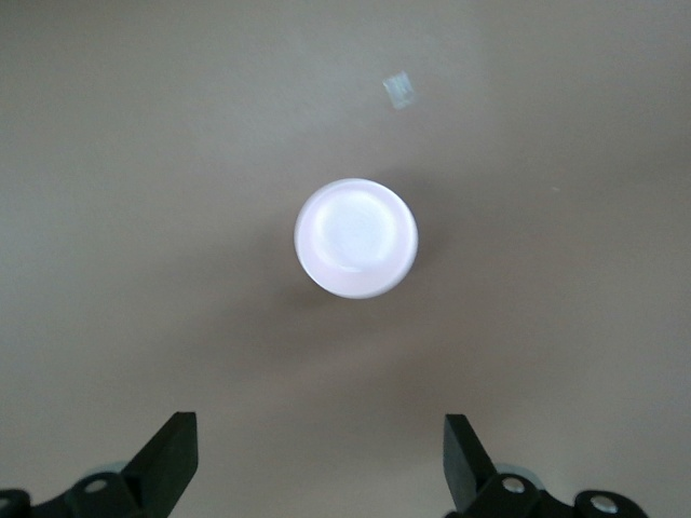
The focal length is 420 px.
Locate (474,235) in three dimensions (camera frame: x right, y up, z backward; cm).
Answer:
(14.1, 3.1, -47.0)

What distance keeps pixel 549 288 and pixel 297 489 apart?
0.406m

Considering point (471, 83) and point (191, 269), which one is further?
point (191, 269)

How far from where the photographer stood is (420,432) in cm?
53.1

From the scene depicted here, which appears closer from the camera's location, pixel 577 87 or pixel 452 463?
pixel 452 463

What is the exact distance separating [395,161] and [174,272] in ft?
0.884

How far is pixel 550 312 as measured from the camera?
0.500m

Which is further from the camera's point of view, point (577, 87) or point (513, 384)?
point (513, 384)

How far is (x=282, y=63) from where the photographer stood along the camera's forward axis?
0.412 metres

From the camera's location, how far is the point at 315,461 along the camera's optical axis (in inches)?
20.97

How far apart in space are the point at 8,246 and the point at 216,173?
0.236 m

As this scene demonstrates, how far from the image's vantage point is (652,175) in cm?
46.5

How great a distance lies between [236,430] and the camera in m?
0.514

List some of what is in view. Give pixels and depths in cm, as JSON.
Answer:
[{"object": "pink bowl", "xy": [356, 239], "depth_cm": 46.1}]

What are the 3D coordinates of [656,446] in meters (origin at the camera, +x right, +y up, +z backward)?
(0.416, -0.247, -0.561)

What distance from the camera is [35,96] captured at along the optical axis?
0.405 m

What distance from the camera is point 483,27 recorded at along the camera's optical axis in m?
0.416

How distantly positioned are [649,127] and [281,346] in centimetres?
47.6
